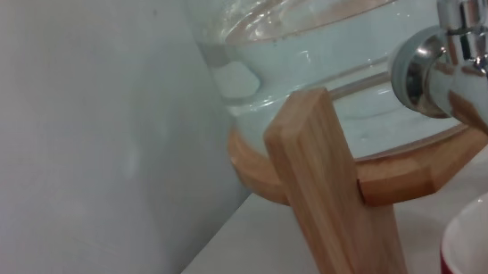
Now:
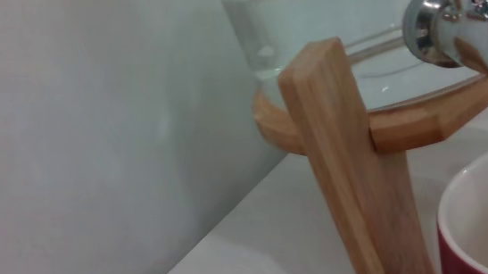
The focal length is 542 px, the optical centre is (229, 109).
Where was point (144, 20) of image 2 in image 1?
[109, 52]
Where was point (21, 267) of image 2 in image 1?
out of view
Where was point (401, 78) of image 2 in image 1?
[388, 126]
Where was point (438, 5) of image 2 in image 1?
[430, 54]
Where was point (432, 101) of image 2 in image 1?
[421, 150]
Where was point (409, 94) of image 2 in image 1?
[396, 142]
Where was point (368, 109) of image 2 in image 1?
[355, 159]
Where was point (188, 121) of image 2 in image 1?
[157, 155]
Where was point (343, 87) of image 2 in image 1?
[331, 139]
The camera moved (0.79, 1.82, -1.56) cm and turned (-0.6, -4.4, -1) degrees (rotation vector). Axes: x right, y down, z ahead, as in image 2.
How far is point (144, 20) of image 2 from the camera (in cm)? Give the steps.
Same point in image 1: (109, 52)
Lens distortion: small
Corrected for the turn = (109, 52) rotated by (0.6, 4.4, 1) degrees = (153, 45)
Shift in y = 45 - 20 = 25 px
Pixels from centre = 45 - 109 = -64 px
Depth = (focal length * move down - pixels from centre * move ahead) / shift = (542 * 1.82 - (-64) * (-1.56)) / 25 = (986.44 - 99.84) / 25 = 886.6 / 25 = 35.5 cm
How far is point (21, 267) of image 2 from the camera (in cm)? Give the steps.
Same point in image 1: out of view, so can't triangulate
Estimated depth ≈ 31.0 cm
